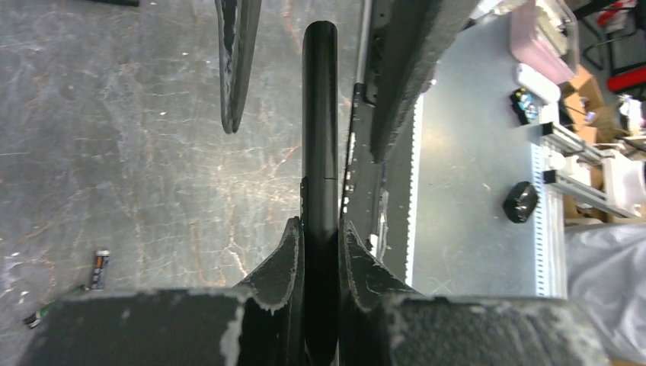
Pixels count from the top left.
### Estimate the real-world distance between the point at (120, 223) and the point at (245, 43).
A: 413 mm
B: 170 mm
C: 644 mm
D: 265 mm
D

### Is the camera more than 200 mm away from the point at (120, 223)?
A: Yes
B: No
A

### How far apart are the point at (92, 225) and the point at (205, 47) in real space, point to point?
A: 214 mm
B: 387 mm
A

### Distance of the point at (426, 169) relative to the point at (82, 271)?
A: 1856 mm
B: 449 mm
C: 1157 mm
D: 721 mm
B

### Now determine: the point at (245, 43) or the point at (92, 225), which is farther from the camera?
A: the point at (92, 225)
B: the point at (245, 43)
A

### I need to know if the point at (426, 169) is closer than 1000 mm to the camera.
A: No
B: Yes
B

